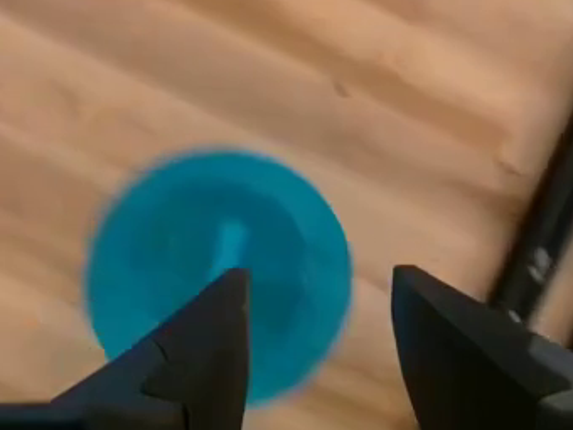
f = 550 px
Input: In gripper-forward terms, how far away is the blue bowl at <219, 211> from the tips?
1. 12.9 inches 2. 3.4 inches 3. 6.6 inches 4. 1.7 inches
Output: 3
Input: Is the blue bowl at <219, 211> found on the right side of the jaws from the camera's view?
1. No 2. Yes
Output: 1
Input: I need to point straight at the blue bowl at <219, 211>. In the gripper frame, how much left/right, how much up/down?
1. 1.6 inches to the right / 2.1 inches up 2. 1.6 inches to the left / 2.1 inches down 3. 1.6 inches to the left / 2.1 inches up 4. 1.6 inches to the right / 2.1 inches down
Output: 2
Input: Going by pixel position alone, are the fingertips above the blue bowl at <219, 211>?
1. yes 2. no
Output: 2
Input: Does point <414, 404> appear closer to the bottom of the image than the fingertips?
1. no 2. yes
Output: 2
